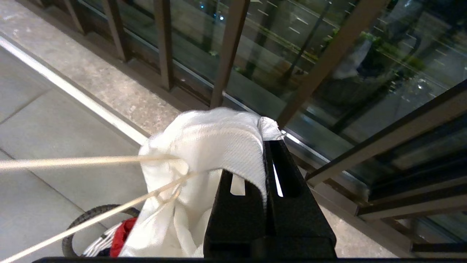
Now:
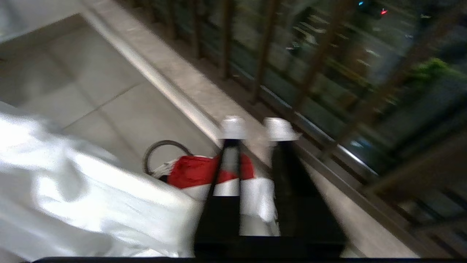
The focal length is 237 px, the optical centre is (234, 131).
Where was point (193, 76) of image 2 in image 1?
[122, 84]
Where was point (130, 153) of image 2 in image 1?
[50, 196]
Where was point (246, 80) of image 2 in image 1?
[200, 89]
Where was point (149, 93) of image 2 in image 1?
[64, 105]
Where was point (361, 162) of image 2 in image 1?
[348, 175]
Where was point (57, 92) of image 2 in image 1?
out of view
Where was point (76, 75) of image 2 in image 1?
out of view
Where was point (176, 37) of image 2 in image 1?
[86, 29]
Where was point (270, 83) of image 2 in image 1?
[235, 93]
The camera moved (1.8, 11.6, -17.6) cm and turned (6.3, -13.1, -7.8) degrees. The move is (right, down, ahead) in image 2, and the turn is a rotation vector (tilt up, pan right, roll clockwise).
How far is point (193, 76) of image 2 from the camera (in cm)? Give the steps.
Same point in image 1: (122, 84)
Lens distortion: small
Corrected for the turn = (122, 84) rotated by (-6.3, 13.1, 7.8) degrees = (189, 103)
Parallax in y = 103 − 76 = 27 px
Pixels from centre = 103 − 131 = -28 px
Depth = (focal length × move down − pixels from centre × move ahead) / parallax = (237 × 11.6 − (-28) × (-17.6)) / 27 = (2749.2 − 492.8) / 27 = 2256.4 / 27 = 83.6 cm
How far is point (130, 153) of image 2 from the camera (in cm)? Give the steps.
Same point in image 1: (50, 196)
Lens distortion: small
Corrected for the turn = (50, 196) rotated by (-6.3, 13.1, 7.8) degrees = (113, 194)
Parallax in y = 194 − 153 = 41 px
Pixels from centre = 194 − 131 = 63 px
Depth = (focal length × move down − pixels from centre × move ahead) / parallax = (237 × 11.6 − 63 × (-17.6)) / 41 = (2749.2 − (-1108.8)) / 41 = 3858 / 41 = 94.1 cm
